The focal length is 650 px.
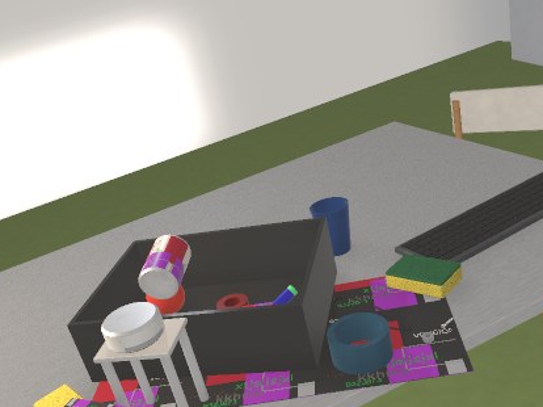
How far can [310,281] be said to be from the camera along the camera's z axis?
101.5cm

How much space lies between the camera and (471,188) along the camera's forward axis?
1.468 meters

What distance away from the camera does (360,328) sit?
1021 mm

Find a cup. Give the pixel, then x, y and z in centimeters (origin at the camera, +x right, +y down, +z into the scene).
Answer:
(335, 222), at (12.5, 3.9, 127.8)

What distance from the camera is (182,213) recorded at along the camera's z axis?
1734 millimetres

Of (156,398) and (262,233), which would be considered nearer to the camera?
(156,398)

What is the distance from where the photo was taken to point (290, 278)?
1264 millimetres

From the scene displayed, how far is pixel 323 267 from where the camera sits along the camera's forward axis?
3.703 feet

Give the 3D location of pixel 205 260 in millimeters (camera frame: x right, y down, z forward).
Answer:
(-133, 115, 1291)

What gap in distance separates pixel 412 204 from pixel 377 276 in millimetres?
311

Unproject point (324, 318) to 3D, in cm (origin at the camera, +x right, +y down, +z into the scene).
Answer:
(9.0, 19.5, 108.7)

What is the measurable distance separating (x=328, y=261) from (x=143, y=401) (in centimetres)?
41.1

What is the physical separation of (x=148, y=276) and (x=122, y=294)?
4.48 inches

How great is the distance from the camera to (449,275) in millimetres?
1094

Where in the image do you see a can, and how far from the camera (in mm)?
(164, 267), 1138 mm

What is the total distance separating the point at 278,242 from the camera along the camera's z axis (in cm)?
124.2

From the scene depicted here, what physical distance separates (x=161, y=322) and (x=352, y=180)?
88.1 centimetres

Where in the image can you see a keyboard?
(500,217)
